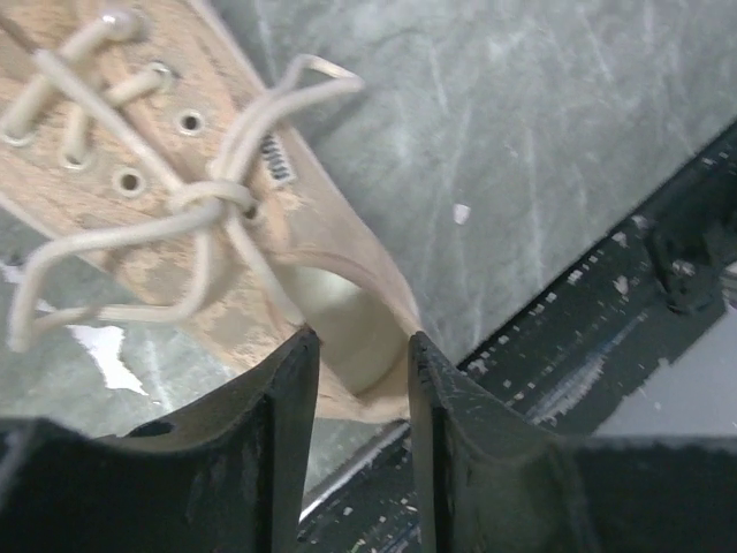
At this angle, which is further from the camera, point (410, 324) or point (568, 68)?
point (568, 68)

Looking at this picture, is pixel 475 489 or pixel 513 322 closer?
pixel 475 489

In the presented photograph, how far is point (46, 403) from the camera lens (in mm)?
205

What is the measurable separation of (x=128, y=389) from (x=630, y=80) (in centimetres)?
30.7

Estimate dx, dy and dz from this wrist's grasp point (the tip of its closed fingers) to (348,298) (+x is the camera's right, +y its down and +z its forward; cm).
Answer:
(-0.5, -1.1, 2.5)

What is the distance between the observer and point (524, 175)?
26.7 cm

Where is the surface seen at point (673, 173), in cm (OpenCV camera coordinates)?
(19.5, -6.6, 31.0)

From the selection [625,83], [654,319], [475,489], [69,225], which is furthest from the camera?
[654,319]

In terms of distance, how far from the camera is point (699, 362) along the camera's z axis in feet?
1.199

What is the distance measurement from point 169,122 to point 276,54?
75 millimetres

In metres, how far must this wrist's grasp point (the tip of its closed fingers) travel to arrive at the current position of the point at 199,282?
0.053

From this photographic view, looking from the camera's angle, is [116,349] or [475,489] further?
[116,349]

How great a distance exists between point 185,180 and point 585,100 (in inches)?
8.75

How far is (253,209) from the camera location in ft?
0.525

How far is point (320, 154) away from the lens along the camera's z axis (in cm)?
22.3

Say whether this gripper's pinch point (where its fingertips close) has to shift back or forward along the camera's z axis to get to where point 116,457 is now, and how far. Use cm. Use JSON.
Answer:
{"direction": "back", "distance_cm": 10.8}

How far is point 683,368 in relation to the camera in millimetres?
359

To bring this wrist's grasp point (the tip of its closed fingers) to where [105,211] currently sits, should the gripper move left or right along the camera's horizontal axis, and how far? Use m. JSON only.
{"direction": "left", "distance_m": 0.076}

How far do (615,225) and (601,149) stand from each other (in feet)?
0.169

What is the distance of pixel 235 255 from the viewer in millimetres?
157

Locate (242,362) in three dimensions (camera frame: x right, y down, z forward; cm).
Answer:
(-4.3, 2.9, 17.1)

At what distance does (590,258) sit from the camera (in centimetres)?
30.0

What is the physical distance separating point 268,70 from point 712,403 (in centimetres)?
41.0

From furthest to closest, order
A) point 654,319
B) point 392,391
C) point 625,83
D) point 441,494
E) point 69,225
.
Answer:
point 654,319 → point 625,83 → point 392,391 → point 69,225 → point 441,494

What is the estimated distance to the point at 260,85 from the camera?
0.165m

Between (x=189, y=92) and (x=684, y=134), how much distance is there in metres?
0.299

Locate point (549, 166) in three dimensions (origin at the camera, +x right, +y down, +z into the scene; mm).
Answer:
(100, -61, 272)
